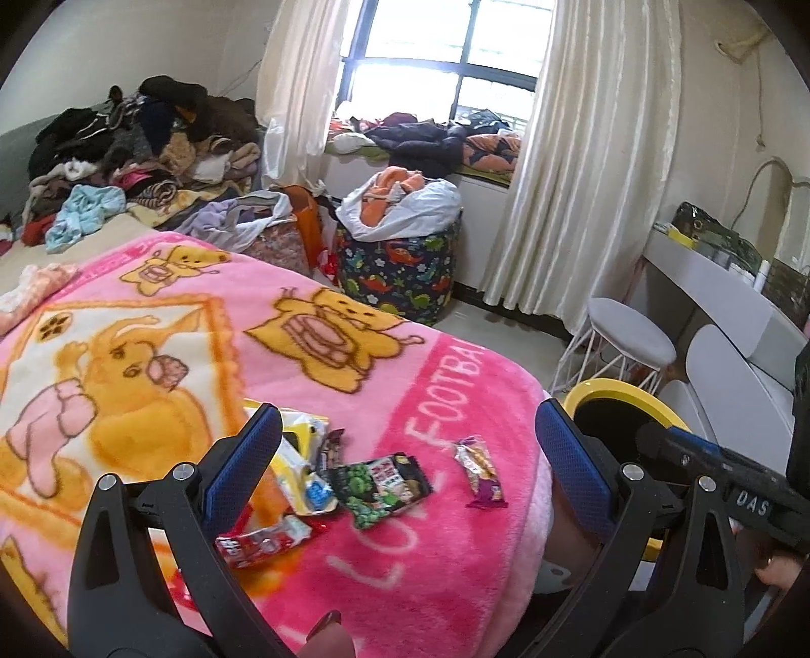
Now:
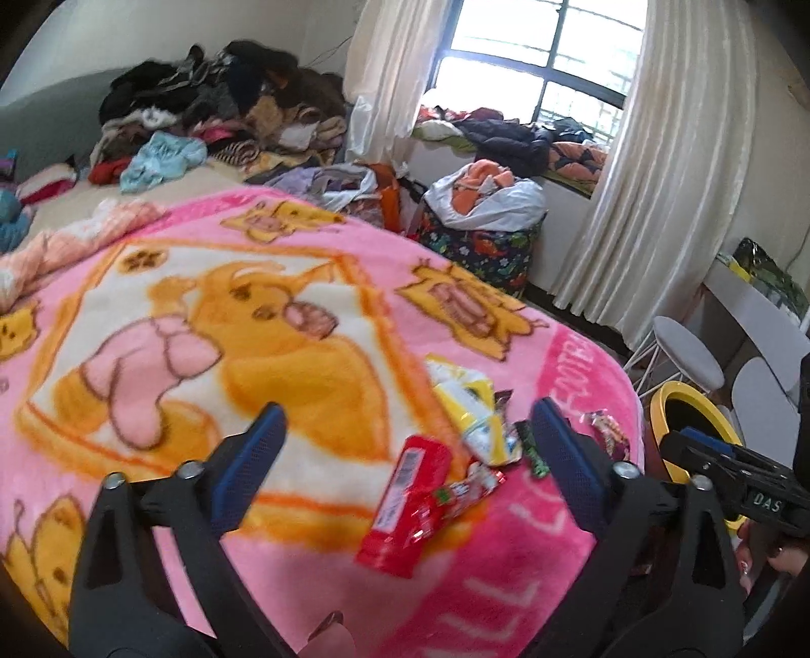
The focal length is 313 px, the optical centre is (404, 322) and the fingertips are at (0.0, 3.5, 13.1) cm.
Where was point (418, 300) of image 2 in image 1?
[265, 338]
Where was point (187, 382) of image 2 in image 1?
[72, 440]
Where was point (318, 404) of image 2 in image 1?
[155, 456]
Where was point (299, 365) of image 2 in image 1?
[145, 420]
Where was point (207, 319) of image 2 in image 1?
[93, 381]
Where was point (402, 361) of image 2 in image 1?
[236, 406]
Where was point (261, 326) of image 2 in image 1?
[129, 383]
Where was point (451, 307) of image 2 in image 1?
[303, 340]
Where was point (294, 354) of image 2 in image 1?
[142, 409]
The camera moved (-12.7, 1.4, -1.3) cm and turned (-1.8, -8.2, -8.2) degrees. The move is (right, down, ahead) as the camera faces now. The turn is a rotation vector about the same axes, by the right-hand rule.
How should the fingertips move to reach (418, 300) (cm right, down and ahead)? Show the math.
Same point in image 1: (265, 338)
Lens distortion: too large to triangulate
Depth ~ 37.3 cm
Right of the camera = (x - centre x) * depth / focal length = (418 - 404) * 37.3 / 313 = 1.7 cm
Down from the camera = (y - centre y) * depth / focal length = (300 - 322) * 37.3 / 313 = -2.6 cm
From the fingertips = (right, down, depth) - fingertips = (1.7, -2.6, 37.3) - (0.0, 3.5, 13.1) = (1.7, -6.1, 24.2) cm
Is that point where the fingertips would close? no
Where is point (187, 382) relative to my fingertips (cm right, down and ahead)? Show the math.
Same point in image 1: (72, 440)
Lens distortion: too large to triangulate
Depth ~ 20.2 cm
Right of the camera ~ -17.4 cm
Down from the camera ~ 4.8 cm
From the fingertips = (right, down, depth) - fingertips = (-17.4, 4.8, 20.2) - (0.0, 3.5, 13.1) = (-17.4, 1.3, 7.1) cm
Is that point where the fingertips would close? no
